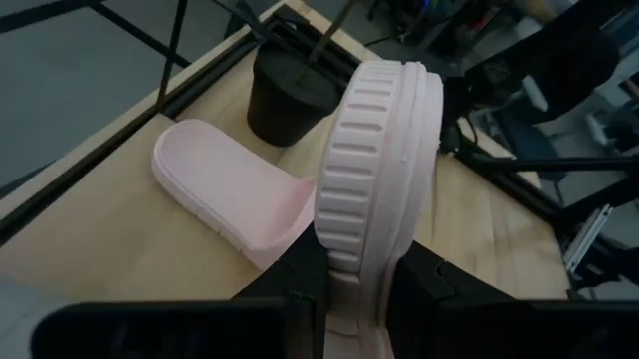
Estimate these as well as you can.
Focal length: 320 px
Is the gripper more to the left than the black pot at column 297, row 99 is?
no
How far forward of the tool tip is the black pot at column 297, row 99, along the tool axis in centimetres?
About 28.4 cm.
